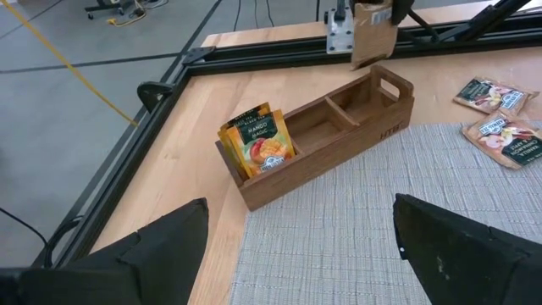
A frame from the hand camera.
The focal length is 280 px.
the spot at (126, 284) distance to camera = 5.7 cm
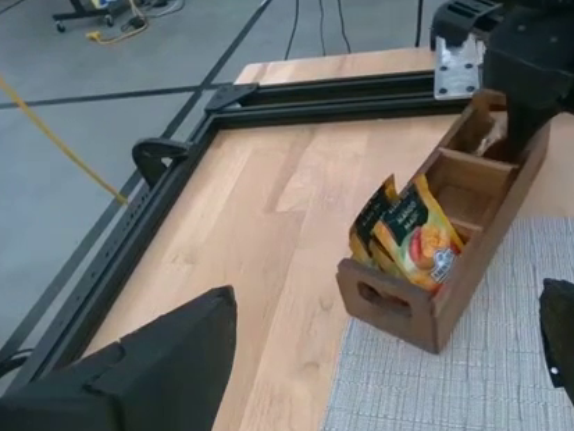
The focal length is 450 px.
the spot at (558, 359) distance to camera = 9.0 cm
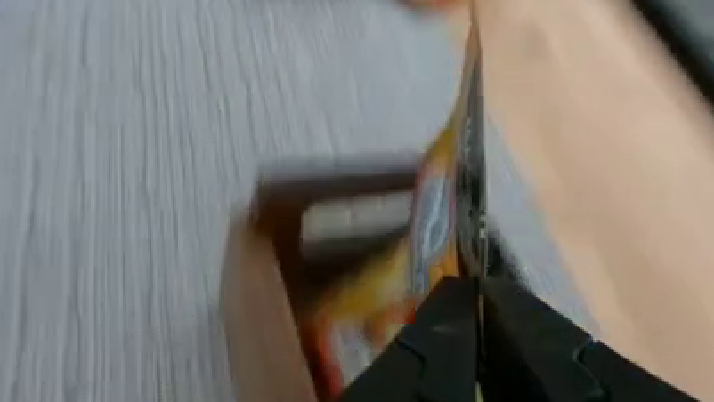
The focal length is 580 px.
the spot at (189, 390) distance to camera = 17.4 cm
